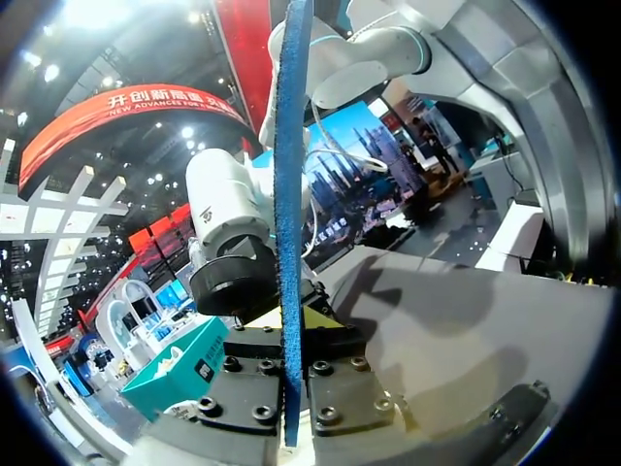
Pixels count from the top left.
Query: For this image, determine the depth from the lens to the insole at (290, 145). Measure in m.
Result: 0.058 m.
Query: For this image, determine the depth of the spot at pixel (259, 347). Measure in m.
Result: 0.075 m.
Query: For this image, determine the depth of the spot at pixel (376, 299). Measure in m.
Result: 0.425 m.
